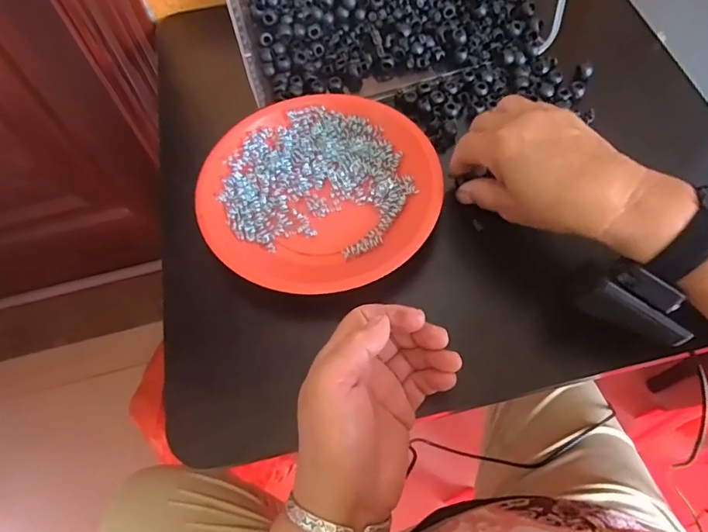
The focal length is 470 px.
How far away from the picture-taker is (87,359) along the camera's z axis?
128.6 centimetres

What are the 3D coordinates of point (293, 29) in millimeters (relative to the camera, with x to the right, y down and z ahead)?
(-58, -229, 455)

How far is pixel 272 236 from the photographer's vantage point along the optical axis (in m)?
0.382

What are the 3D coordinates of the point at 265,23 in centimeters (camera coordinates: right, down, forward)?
(-8.5, -23.3, 45.4)

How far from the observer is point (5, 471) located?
1201 millimetres

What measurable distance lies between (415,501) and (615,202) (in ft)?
2.739

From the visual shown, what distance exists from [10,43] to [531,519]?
0.869 meters

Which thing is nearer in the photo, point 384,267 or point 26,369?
point 384,267

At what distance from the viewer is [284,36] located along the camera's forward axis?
453mm

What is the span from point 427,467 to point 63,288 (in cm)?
102.1

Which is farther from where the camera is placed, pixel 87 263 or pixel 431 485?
pixel 87 263

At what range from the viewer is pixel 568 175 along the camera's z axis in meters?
0.295

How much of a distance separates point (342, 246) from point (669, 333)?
231 mm

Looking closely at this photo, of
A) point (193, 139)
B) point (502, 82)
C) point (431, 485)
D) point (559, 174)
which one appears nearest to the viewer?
point (559, 174)

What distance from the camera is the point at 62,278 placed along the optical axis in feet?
4.070

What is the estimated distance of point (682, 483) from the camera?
55.1 centimetres

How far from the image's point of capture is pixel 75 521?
1.263 m

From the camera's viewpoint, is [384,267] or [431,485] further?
[431,485]

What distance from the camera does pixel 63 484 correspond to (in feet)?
4.149

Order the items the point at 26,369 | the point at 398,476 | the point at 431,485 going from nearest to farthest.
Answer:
the point at 398,476 < the point at 431,485 < the point at 26,369

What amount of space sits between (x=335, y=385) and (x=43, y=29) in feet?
2.415

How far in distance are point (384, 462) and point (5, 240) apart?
1191mm

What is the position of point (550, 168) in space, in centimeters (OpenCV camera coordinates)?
(12.5, -6.2, 29.9)
